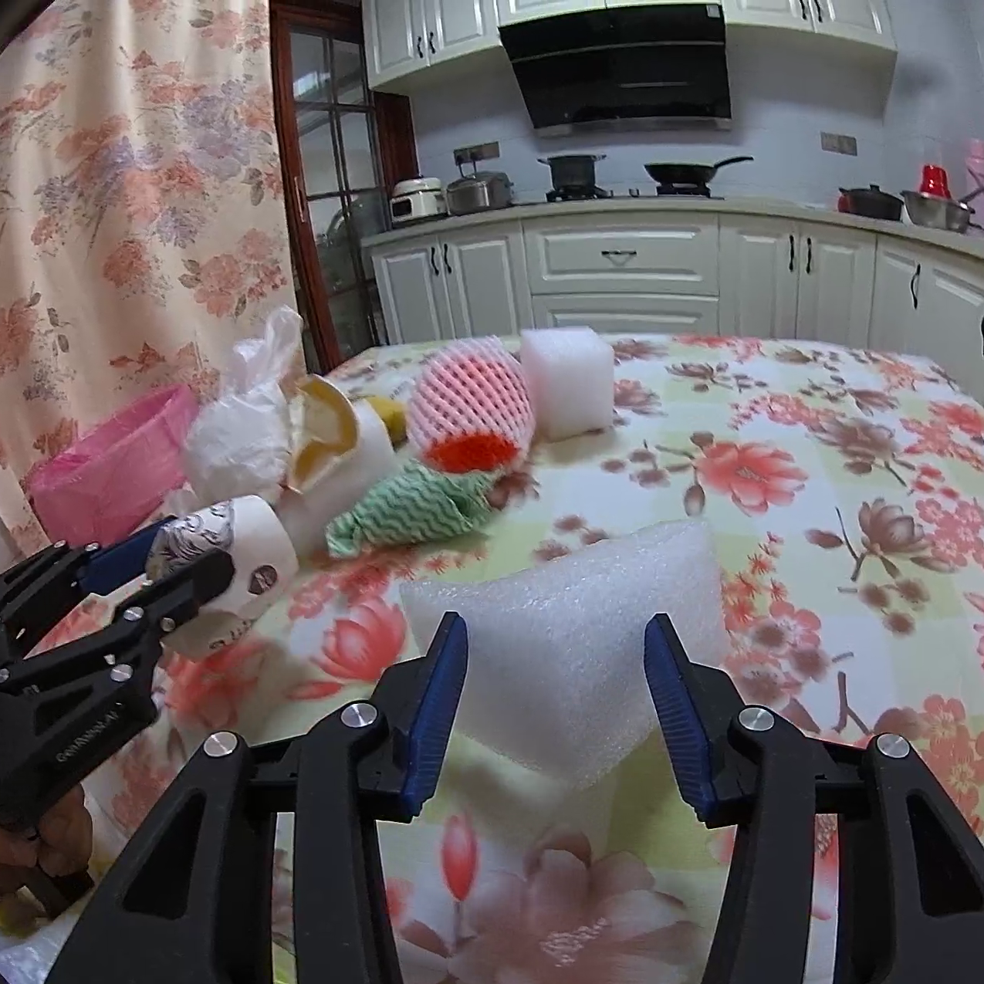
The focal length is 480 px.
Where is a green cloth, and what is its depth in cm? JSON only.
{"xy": [420, 503], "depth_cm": 24.7}
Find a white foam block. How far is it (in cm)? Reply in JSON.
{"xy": [566, 363], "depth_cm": 30.9}
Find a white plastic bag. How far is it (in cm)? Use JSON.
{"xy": [236, 451], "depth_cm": 22.2}
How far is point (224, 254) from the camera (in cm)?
57.6
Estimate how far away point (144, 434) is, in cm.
32.7
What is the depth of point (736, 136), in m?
1.49
